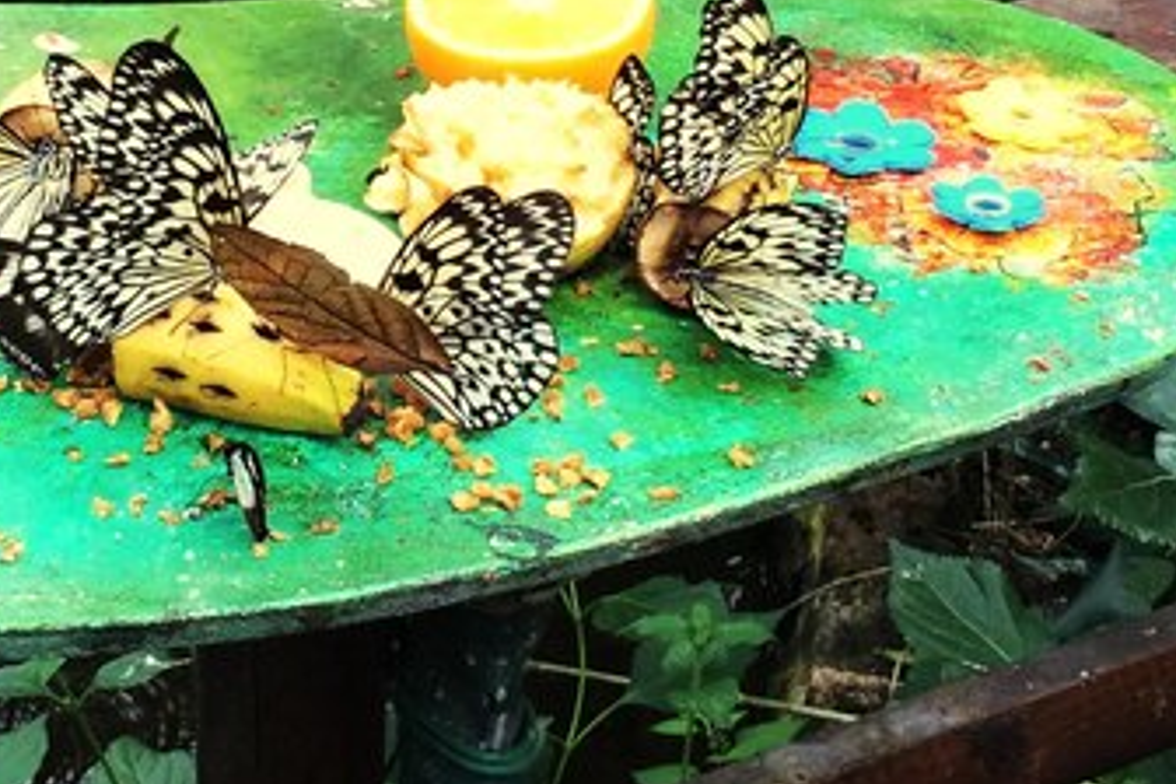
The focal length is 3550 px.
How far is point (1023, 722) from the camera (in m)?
1.225
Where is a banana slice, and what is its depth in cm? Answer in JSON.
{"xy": [236, 369], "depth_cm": 100.9}
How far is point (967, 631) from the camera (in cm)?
138.6
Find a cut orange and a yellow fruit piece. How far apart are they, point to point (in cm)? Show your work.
Cut orange: pixel (530, 15), depth ≈ 117.6 cm
Yellow fruit piece: pixel (509, 152), depth ≈ 108.1 cm
Offset across the image ≈ 4.7 cm
Depth offset = 117.6 − 108.1 = 9.5 cm
Distance = √(offset across the image² + depth offset²) = √(4.7² + 9.5²) = 10.6 cm
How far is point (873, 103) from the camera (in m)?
1.175
